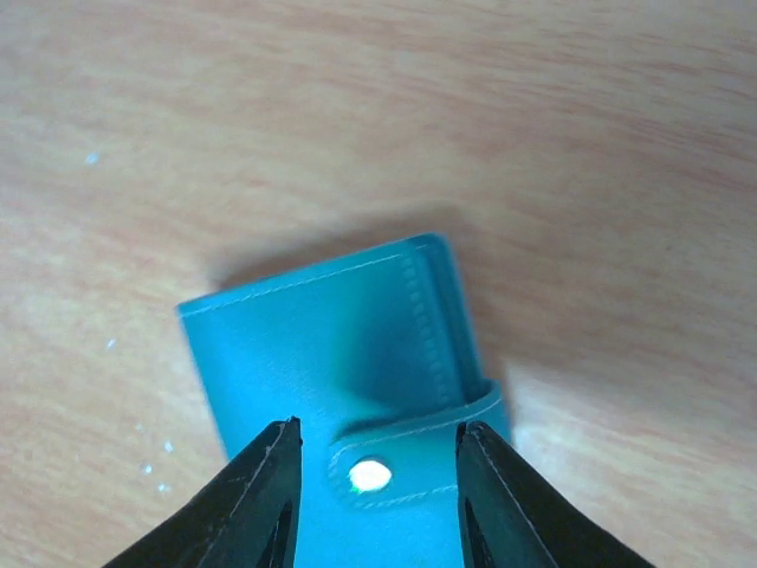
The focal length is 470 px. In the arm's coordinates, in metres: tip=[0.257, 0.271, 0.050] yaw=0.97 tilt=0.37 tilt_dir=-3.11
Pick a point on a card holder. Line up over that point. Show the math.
Card holder: pixel (356, 343)
Going straight down, the gripper lands at: (396, 407)
Offset right in the image ≈ -0.010 m
Offset up in the image ≈ 0.016 m
Image right, in the arm's axes = (cos(yaw), sin(yaw)) = (cos(0.97), sin(0.97)) = (0.565, 0.825)
Image up, in the arm's axes = (-sin(yaw), cos(yaw)) = (-0.825, 0.565)
Move = offset right × image right + offset up × image up = -0.010 × (0.565, 0.825) + 0.016 × (-0.825, 0.565) = (-0.019, 0.001) m
Goal = tip + move = (0.257, 0.271) + (-0.019, 0.001) = (0.238, 0.272) m
Distance to move = √((-0.019)² + 0.001²) = 0.019 m
Lined up already (within 0.02 m)? 0.019 < 0.02, so yes
